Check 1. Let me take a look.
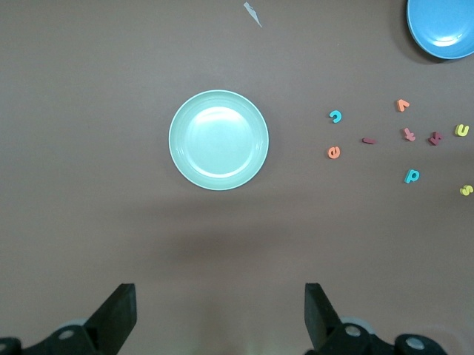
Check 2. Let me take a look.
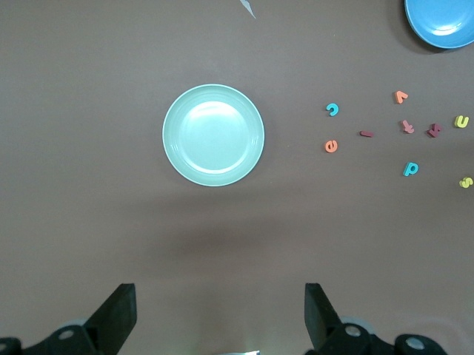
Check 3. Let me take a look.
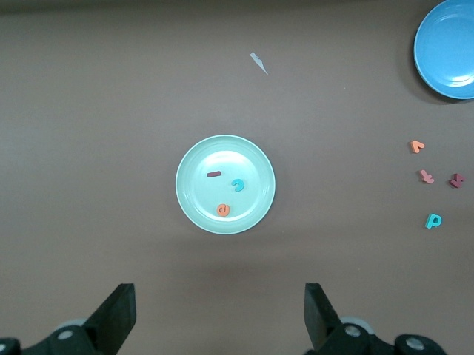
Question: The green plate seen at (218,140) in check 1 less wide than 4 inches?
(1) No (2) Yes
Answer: 1

